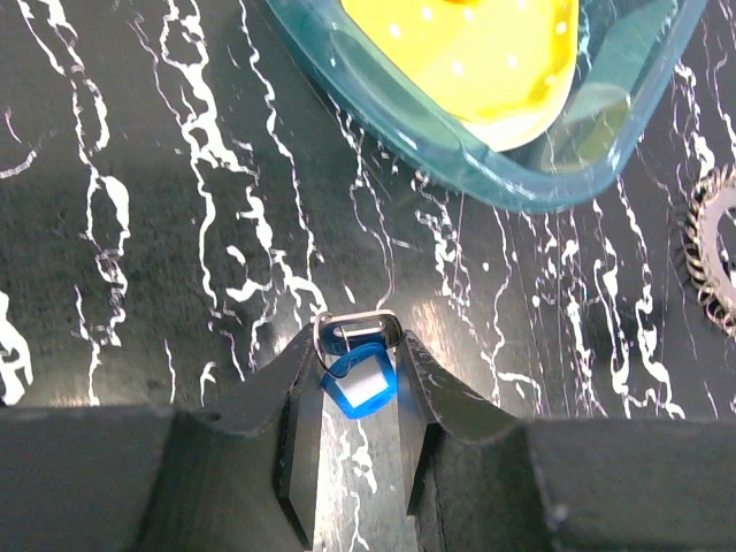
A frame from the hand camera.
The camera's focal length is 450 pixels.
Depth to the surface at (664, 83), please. Around 276 millimetres
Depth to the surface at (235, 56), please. Around 258 millimetres
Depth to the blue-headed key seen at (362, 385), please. Around 132 millimetres
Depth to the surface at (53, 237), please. Around 214 millimetres
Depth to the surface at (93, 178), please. Around 223 millimetres
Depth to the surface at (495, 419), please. Around 75 millimetres
